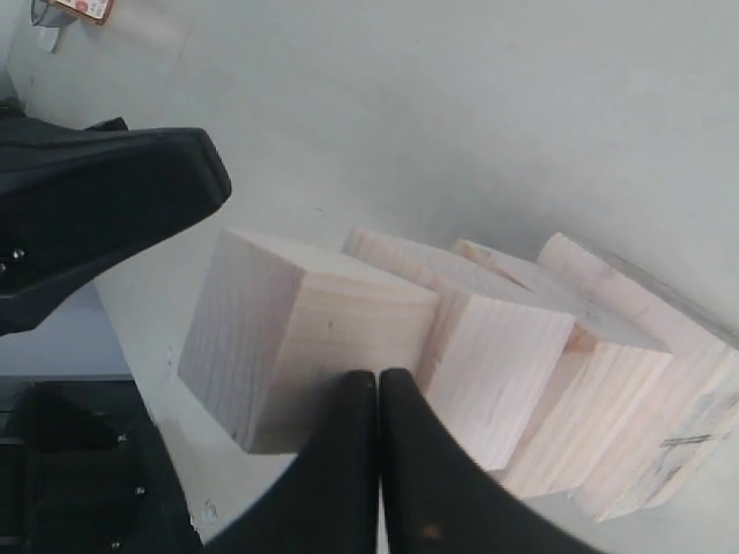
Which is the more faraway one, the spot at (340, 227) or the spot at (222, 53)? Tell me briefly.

The spot at (222, 53) lies farther out.

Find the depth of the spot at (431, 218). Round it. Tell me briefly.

The camera is 39 cm from the spot at (431, 218).

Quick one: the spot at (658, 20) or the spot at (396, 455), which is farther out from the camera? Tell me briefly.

The spot at (658, 20) sits farther back.

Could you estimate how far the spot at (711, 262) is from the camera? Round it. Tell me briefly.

About 26 cm.

